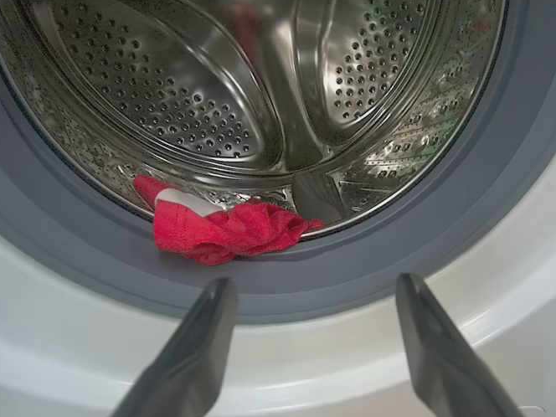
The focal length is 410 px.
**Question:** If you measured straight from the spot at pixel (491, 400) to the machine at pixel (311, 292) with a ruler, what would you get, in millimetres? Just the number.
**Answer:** 218

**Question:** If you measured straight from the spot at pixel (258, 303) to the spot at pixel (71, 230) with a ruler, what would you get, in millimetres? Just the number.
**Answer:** 117

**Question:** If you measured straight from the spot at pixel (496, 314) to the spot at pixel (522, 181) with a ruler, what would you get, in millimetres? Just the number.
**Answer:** 117

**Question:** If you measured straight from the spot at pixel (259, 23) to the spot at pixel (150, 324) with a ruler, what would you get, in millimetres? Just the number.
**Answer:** 364

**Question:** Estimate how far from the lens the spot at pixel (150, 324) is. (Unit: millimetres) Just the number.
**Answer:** 270

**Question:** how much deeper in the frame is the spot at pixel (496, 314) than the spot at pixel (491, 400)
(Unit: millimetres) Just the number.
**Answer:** 235

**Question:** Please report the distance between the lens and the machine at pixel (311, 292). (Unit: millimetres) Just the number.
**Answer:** 276

